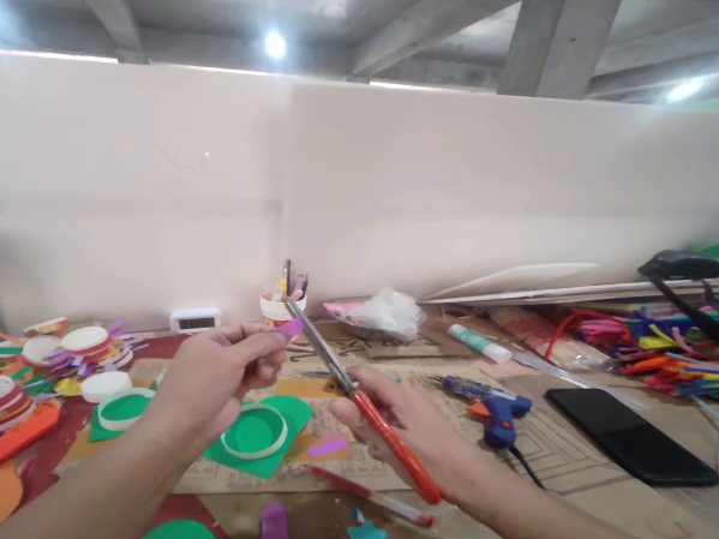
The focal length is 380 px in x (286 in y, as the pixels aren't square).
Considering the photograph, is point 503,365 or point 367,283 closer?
point 503,365

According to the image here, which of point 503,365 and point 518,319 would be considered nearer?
point 503,365

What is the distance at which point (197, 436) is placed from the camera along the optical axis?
0.216 metres

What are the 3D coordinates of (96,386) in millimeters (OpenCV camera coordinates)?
(-312, 184, 400)

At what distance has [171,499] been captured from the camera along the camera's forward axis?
29.5 cm

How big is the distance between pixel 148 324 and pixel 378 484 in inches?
18.94

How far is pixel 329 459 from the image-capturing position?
35.7 cm

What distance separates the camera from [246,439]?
0.355 metres

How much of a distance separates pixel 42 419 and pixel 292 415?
27.2 cm

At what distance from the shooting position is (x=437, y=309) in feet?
2.615

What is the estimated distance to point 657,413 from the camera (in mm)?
509

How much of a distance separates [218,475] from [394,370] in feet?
0.941

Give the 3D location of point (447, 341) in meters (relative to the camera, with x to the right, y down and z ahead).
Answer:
(0.147, 0.165, 0.664)

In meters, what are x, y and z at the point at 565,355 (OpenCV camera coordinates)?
(0.315, 0.180, 0.625)

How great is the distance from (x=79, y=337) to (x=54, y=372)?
0.219ft

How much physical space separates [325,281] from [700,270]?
2.047 feet

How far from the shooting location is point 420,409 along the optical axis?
26.6cm

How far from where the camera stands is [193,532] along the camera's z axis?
0.264m

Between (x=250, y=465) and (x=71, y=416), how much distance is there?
0.738 feet

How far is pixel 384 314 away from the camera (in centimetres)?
58.0
